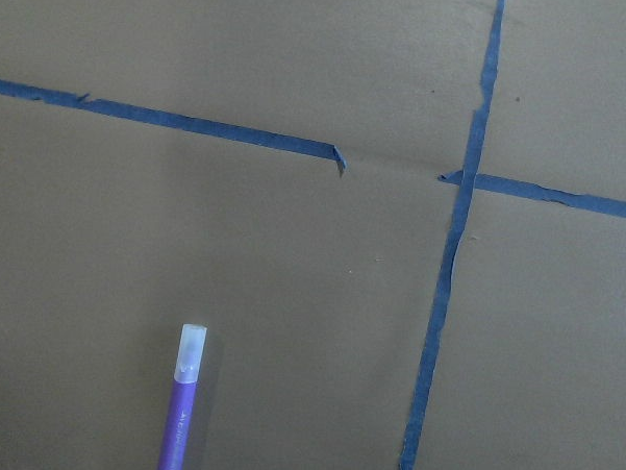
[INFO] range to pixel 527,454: 32 cm
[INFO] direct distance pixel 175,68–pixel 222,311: 17 cm
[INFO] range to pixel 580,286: 31 cm
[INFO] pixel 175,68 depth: 33 cm
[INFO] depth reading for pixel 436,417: 32 cm
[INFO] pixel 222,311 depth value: 33 cm
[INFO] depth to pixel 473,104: 32 cm
